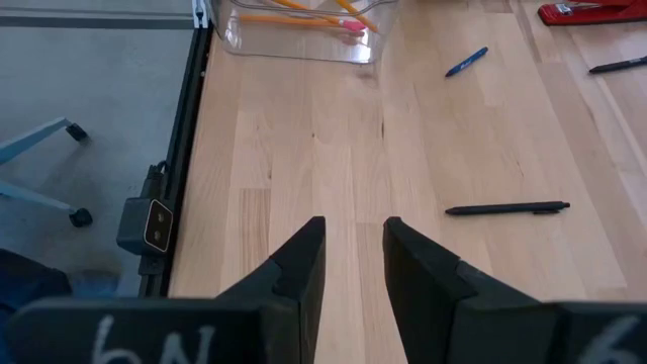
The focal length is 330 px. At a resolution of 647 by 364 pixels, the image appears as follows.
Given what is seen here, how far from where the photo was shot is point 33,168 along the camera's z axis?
132.5cm

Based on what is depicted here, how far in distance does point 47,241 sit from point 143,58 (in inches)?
37.39

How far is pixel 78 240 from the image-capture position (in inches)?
48.06

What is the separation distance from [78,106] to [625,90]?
6.120ft

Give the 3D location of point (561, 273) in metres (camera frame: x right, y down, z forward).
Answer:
(0.252, 0.098, 0.346)

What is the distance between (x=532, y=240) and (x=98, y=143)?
1.61 metres

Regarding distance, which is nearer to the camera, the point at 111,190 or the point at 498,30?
the point at 498,30

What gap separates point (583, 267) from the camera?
35.0 cm

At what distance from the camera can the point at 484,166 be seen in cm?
40.1

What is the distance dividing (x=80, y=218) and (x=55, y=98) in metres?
0.66

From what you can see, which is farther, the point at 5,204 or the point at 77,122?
the point at 77,122

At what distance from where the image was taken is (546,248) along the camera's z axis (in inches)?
14.09

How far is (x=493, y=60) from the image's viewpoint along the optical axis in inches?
18.94

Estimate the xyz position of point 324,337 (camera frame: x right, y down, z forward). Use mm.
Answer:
(-1, 148, 311)

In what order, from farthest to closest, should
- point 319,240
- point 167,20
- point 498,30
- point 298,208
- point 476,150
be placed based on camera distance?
point 167,20
point 498,30
point 476,150
point 298,208
point 319,240

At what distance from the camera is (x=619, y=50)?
1.646 ft

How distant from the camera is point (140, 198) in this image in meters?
0.30
